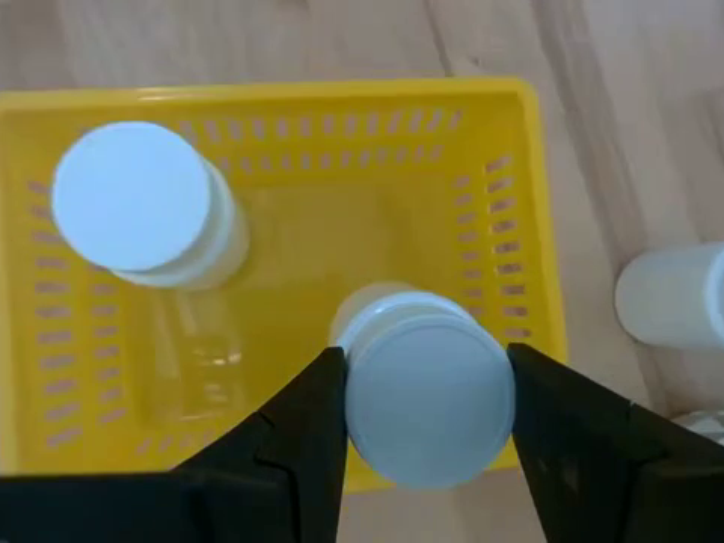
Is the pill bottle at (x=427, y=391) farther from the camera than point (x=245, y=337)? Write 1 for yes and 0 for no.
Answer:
0
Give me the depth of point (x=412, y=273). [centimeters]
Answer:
19.2 centimeters, roughly.
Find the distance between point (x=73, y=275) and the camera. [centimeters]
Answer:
14.6 centimeters from the camera.
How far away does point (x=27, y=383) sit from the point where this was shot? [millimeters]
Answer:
Maybe 122 millimeters.
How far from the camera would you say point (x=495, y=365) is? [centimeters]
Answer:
About 9.8 centimeters from the camera.
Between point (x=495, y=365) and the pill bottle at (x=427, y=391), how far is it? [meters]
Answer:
About 0.015 meters, straight-line.
